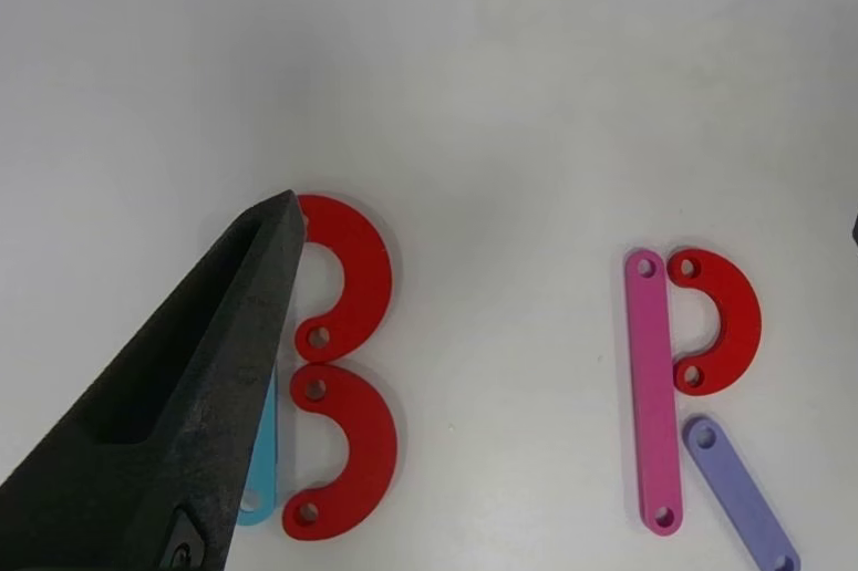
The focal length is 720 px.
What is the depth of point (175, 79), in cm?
31.4
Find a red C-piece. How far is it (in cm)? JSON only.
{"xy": [711, 369], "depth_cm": 33.7}
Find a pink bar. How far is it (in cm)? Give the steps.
Pixel: (648, 308)
Edges: (644, 249), (662, 535)
Size in the image = sqrt((662 - 644)^2 + (535 - 249)^2) = 287 px
Physical size ≈ 13.2 cm
Depth = focal length * physical size / size in the image = 720 * 13.2 / 287 = 33.1 cm
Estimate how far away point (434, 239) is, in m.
0.326
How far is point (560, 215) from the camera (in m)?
0.338
